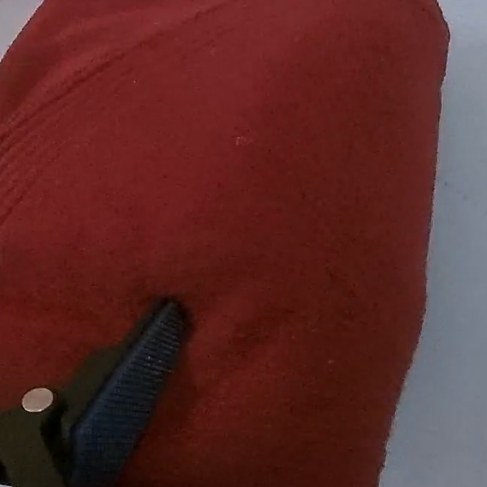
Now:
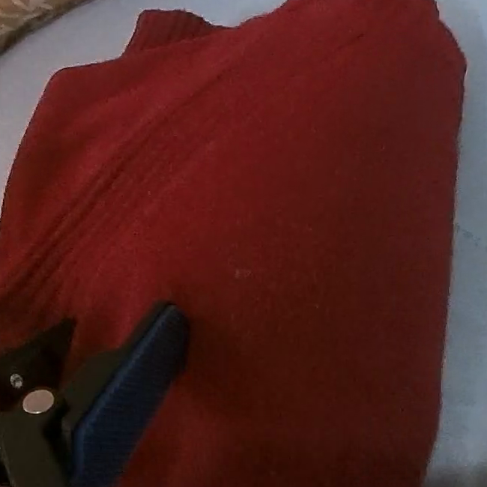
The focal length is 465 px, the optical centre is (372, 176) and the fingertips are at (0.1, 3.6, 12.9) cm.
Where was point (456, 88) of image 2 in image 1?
[442, 50]
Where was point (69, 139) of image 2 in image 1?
[63, 42]
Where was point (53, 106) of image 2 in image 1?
[50, 15]
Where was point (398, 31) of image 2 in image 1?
out of view
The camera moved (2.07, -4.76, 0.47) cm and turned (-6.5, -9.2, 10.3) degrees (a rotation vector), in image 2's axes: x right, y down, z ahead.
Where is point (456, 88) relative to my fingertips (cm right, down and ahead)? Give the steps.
Match in image 1: (442, 50)
Lens distortion: small
Without the rotation = (442, 50) rotated by (6.5, 9.2, -10.3) degrees = (494, -33)
Shift in y = -33 - 88 = -121 px
Pixels from centre = -33 - 176 = -209 px
Depth = (focal length · move down - pixels from centre · move ahead) / shift = (465 · (-4.76) - (-209) · 0.47) / (-121) = (-2213.4 - (-98.23)) / (-121) = -2115.17 / (-121) = 17.5 cm
Right of the camera = (x - centre x) · depth / focal length = (456 - 372) · 17.5 / 465 = 3.2 cm
Down from the camera = (y - centre y) · depth / focal length = (88 - 176) · 17.5 / 465 = -3.3 cm
From the fingertips = (right, down, depth) - fingertips = (3.2, -3.3, 17.5) - (0.1, 3.6, 12.9) = (3.1, -6.9, 4.6) cm
Between the fingers? no
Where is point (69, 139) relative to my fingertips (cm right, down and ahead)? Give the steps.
Match in image 1: (63, 42)
Lens distortion: too large to triangulate
Depth by eye ≈ 18.4 cm
Right of the camera ≈ -14.2 cm
Down from the camera ≈ -1.7 cm
From the fingertips = (right, down, depth) - fingertips = (-14.2, -1.7, 18.4) - (0.1, 3.6, 12.9) = (-14.3, -5.3, 5.5) cm
Between the fingers? no
